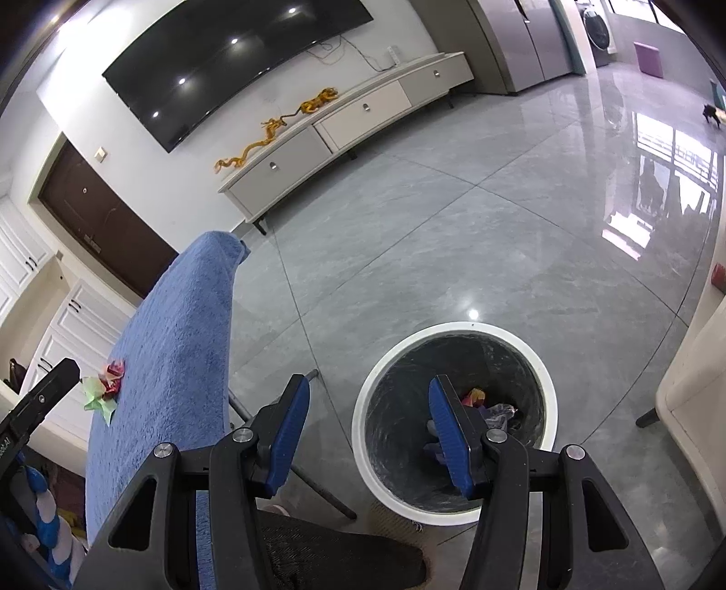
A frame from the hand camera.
distance pixel 244,294 to the white-rimmed bin at 456,329 (inches)	45.9
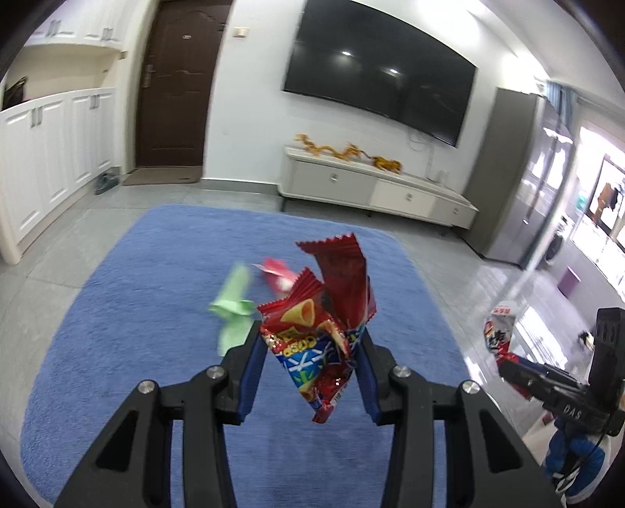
distance the pink-red wrapper at 277,274 to the crumpled green wrapper at 233,309 (inches)	4.1
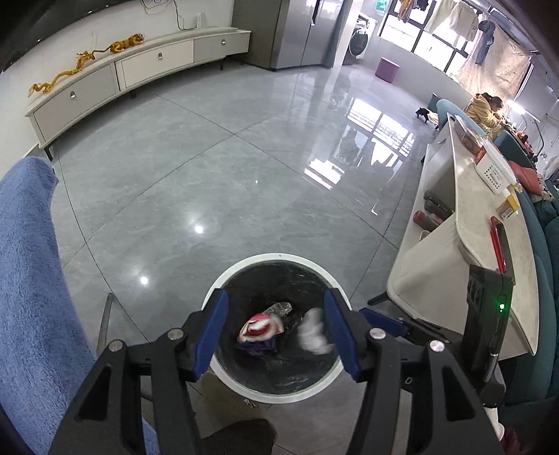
distance the dark purple scrap at 257,347 to pixel 258,390 (inches)	6.5
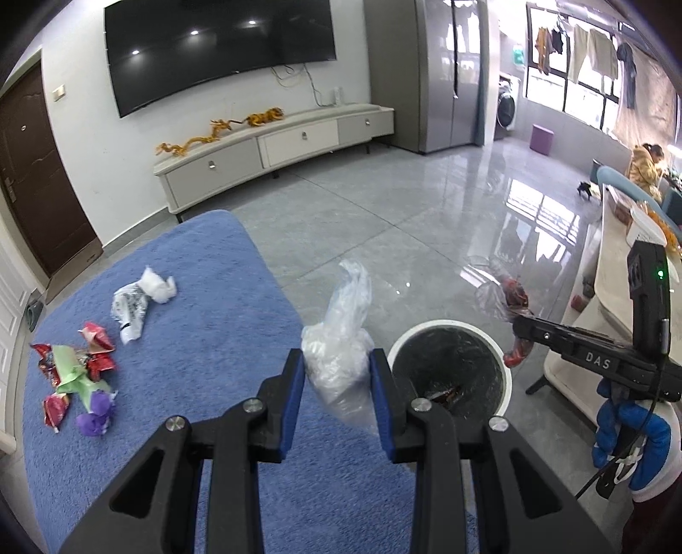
distance pixel 420,99 to the round white trash bin at 452,328 (inches)	73.9
